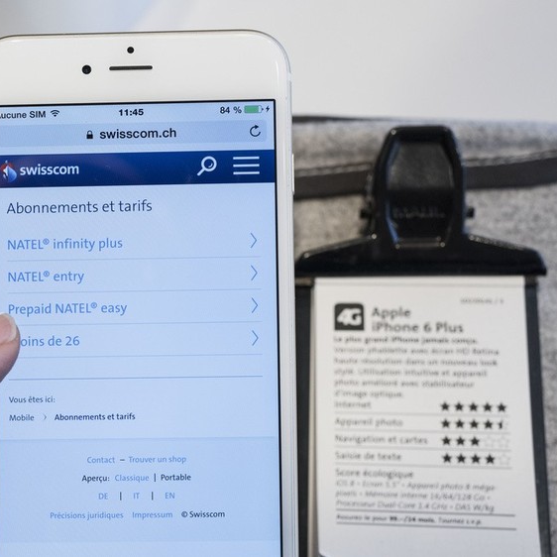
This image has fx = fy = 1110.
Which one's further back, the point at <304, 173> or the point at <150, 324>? The point at <304, 173>.
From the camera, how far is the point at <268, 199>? 27.8 cm.
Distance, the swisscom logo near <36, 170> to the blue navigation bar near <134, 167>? 2.5 cm.
